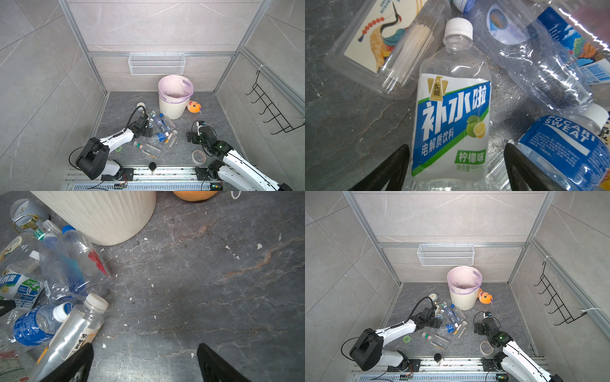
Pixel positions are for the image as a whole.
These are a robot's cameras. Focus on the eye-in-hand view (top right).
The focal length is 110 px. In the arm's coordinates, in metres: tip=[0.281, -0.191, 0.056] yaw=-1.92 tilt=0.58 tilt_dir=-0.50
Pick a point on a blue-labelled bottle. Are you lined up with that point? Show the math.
Blue-labelled bottle: pixel (562, 149)
Where the gripper would land: (456, 152)
Gap right in the image ≈ 0.097 m
Gap up in the image ≈ 0.000 m
Image right, in the arm's axes = (cos(yaw), sin(yaw)) = (cos(-1.92), sin(-1.92)) = (-0.342, -0.940)
Image up, in the arm's axes = (-sin(yaw), cos(yaw)) = (0.940, -0.342)
Move = gap right × image right + gap up × image up = 0.097 × (-0.342, -0.940) + 0.000 × (0.940, -0.342) = (-0.033, -0.091) m
New position = tip + move = (0.281, -0.191) + (-0.033, -0.091) = (0.248, -0.282) m
Length of the move = √((-0.033)² + (-0.091)²) = 0.097 m
Lined up (within 0.02 m)? 0.097 ≥ 0.02, so no
